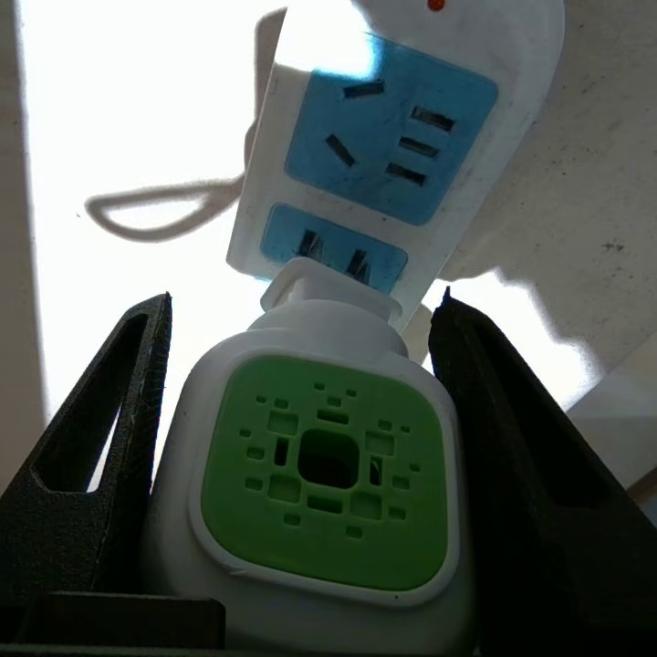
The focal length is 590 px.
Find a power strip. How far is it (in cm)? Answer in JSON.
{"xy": [408, 83], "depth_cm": 11.4}
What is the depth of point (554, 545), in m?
0.069
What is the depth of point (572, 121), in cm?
13.5
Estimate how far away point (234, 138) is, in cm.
16.6
